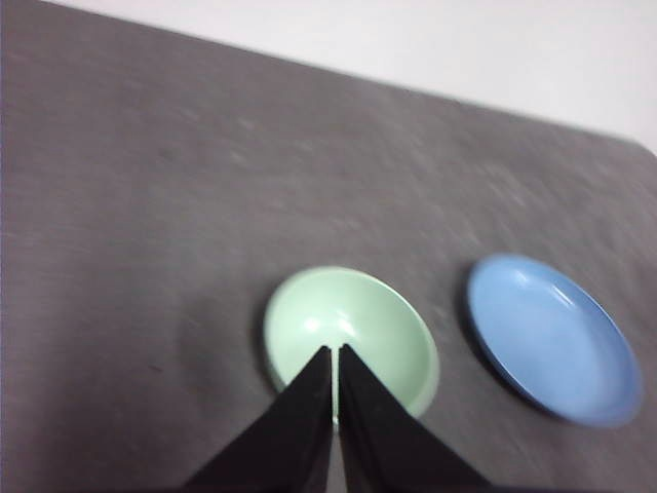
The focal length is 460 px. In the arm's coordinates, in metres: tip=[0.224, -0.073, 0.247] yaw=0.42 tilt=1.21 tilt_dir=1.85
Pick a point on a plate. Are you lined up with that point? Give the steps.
Plate: pixel (549, 337)
Spot straight below the gripper: below the picture
Error right in the picture ≈ 0.318 m
Error up in the picture ≈ 0.233 m
Picture right, in the arm's axes = (cos(yaw), sin(yaw)) = (cos(0.42), sin(0.42)) = (0.913, 0.408)
Picture up, in the arm's axes = (-sin(yaw), cos(yaw)) = (-0.408, 0.913)
Move = error right × picture right + error up × picture up = 0.318 × (0.913, 0.408) + 0.233 × (-0.408, 0.913) = (0.195, 0.342) m
Target = tip + move = (0.224, -0.073) + (0.195, 0.342) = (0.419, 0.269) m
Distance to move = √(0.195² + 0.342²) = 0.394 m
Lined up (within 0.02 m)? 0.394 ≥ 0.02, so no
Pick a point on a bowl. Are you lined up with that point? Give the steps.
Bowl: pixel (353, 328)
Spot straight below the gripper: below the picture
Error right in the picture ≈ 0.086 m
Error up in the picture ≈ 0.178 m
Picture right, in the arm's axes = (cos(yaw), sin(yaw)) = (cos(0.42), sin(0.42)) = (0.913, 0.408)
Picture up, in the arm's axes = (-sin(yaw), cos(yaw)) = (-0.408, 0.913)
Move = error right × picture right + error up × picture up = 0.086 × (0.913, 0.408) + 0.178 × (-0.408, 0.913) = (0.006, 0.198) m
Target = tip + move = (0.224, -0.073) + (0.006, 0.198) = (0.230, 0.125) m
Distance to move = √(0.006² + 0.198²) = 0.198 m
Lined up (within 0.02 m)? 0.198 ≥ 0.02, so no
